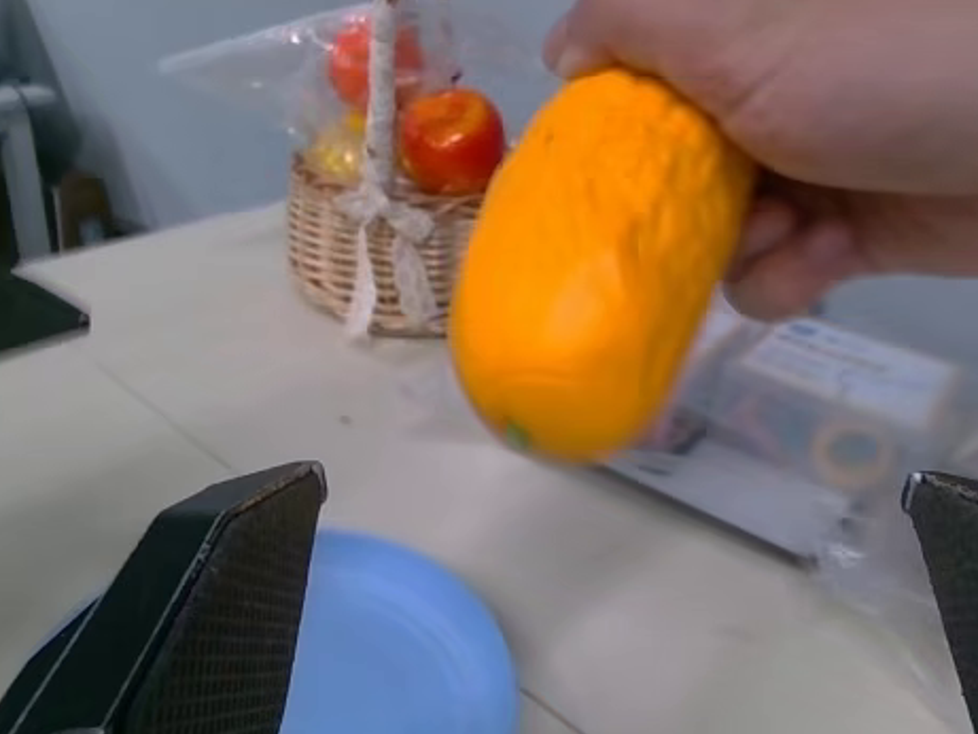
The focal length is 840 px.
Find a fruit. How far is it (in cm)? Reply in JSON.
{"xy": [586, 257], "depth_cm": 14.1}
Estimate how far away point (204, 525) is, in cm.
7.5
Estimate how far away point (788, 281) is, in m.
0.179
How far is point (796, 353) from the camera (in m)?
0.491
